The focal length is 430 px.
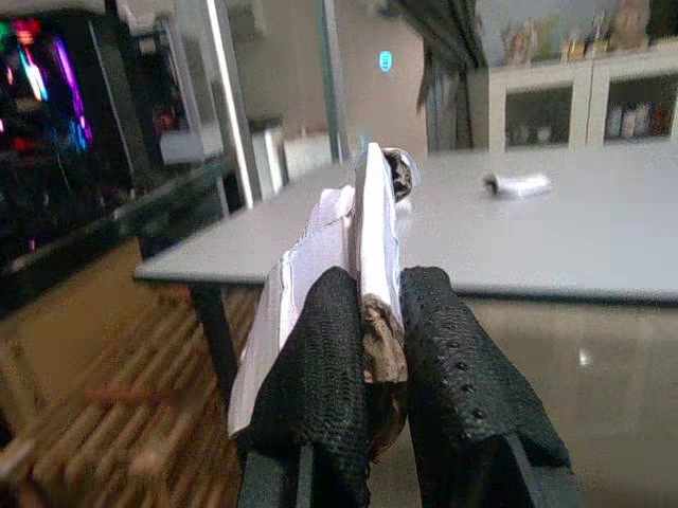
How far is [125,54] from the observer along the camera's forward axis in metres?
1.076

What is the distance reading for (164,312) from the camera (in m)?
0.928

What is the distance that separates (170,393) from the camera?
66.3 cm

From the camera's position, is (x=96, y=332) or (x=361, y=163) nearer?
(x=361, y=163)

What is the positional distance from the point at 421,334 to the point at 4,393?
817mm

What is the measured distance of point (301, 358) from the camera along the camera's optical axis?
0.214 ft

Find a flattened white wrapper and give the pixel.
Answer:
(360, 233)

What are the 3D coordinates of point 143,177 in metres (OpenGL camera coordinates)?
(-0.516, 0.185, -1.113)

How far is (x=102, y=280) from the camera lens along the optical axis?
2.965ft

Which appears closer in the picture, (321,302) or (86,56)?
(321,302)

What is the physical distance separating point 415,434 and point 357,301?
25 millimetres

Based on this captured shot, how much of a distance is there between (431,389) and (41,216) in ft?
3.568

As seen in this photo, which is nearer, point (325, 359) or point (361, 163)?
point (325, 359)

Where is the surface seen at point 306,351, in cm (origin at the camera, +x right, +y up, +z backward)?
(-0.6, -1.6, -6.6)

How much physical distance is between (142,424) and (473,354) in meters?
0.696

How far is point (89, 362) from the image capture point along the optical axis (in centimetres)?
84.8

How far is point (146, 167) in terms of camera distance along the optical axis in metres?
1.128

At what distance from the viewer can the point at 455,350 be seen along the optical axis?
2.52 inches
